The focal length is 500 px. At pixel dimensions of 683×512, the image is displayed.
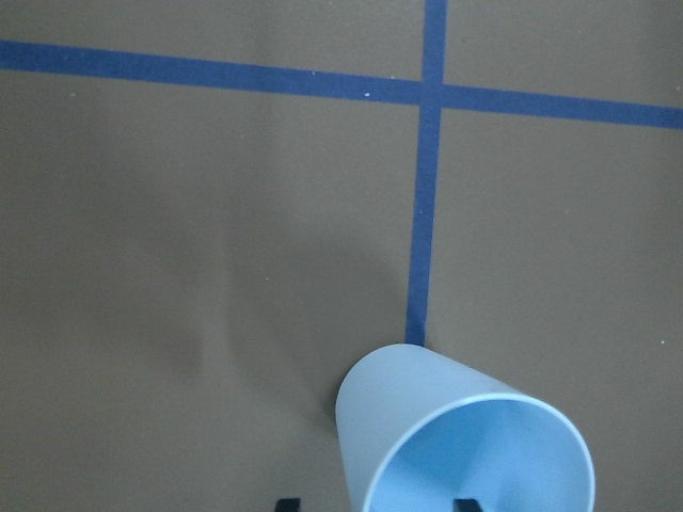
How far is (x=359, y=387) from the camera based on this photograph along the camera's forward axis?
198mm

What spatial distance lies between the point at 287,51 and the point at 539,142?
119 mm

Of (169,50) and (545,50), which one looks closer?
(169,50)

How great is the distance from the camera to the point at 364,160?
8.23 inches

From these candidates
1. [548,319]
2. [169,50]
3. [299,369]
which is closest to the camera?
[169,50]

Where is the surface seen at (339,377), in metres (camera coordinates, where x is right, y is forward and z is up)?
(-0.001, 0.220, -0.053)

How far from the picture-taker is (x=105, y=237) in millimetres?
191

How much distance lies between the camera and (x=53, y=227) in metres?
0.186

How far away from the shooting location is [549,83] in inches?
8.76

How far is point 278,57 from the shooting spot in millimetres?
196

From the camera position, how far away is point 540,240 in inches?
9.15

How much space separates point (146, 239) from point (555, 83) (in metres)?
0.189

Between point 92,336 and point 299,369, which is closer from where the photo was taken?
point 92,336

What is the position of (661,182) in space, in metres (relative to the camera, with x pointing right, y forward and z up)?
(0.157, 0.243, 0.037)

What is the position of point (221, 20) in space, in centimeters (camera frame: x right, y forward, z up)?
(-4.6, 18.9, 9.1)

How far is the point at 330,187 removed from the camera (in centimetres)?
20.7

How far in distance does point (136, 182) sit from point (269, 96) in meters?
0.062

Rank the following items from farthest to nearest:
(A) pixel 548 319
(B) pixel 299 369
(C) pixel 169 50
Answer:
(A) pixel 548 319 > (B) pixel 299 369 > (C) pixel 169 50

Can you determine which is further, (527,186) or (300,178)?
(527,186)

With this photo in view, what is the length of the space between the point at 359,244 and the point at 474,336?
0.235 feet

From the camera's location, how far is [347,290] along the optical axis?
0.706 ft

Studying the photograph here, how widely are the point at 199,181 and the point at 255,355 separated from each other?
76 mm

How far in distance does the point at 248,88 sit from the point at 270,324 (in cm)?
9.7
